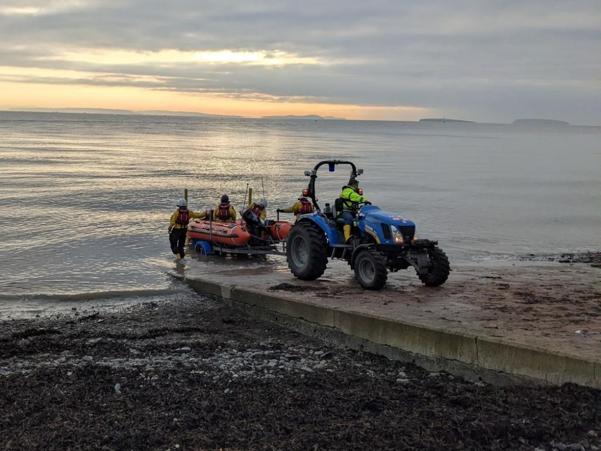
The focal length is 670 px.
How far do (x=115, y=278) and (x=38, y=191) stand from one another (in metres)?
18.2

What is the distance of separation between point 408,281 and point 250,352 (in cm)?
463

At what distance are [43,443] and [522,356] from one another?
4.34 metres

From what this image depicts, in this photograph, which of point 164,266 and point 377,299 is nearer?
point 377,299

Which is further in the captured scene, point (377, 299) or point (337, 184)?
point (337, 184)

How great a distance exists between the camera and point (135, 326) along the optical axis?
9.81 meters

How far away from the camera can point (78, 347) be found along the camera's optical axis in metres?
8.34

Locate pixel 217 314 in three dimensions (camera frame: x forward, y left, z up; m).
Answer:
(10.48, 1.29, -1.38)

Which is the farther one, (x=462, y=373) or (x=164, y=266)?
(x=164, y=266)

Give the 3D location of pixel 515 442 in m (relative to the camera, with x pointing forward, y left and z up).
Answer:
(5.14, -1.65, -1.66)

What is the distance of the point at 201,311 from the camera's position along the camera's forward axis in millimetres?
10727

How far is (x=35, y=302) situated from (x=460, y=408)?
8.49 metres

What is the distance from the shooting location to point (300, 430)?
5395 mm

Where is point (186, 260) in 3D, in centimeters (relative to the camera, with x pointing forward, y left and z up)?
(1597, 272, -83)

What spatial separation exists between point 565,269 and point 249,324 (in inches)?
296

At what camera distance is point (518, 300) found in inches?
379

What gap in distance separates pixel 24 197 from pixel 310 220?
19.7m

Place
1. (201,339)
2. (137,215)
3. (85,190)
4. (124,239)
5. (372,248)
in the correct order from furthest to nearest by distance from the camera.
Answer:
1. (85,190)
2. (137,215)
3. (124,239)
4. (372,248)
5. (201,339)

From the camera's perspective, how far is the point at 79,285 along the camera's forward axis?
13297 millimetres

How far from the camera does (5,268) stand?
14.6 metres

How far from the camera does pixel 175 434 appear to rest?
5324 mm

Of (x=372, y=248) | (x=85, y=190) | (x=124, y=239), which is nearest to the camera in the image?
(x=372, y=248)

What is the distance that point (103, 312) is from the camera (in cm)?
1089
